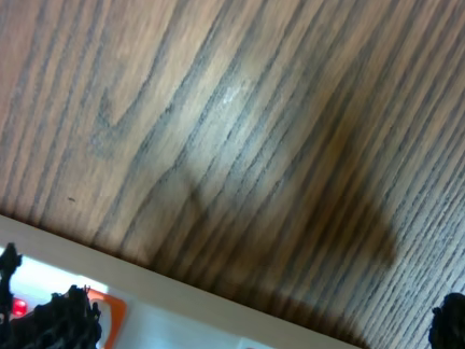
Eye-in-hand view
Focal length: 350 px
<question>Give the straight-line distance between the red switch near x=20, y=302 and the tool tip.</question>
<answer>0.077 metres.</answer>
